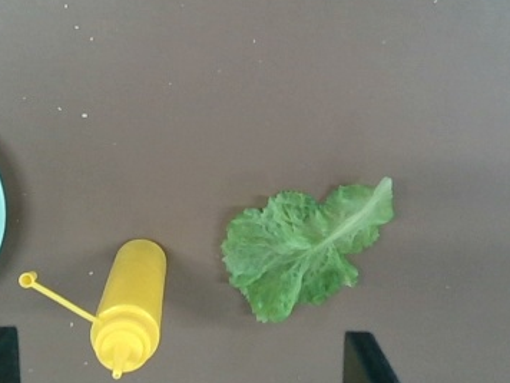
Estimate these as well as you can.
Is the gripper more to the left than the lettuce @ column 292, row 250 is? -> Yes
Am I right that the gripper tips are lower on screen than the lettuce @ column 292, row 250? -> Yes
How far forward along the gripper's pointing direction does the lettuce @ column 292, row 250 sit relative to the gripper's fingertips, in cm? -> ~32.7 cm
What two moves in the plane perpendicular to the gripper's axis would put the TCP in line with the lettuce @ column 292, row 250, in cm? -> 7.7 cm to the right; 7.6 cm down
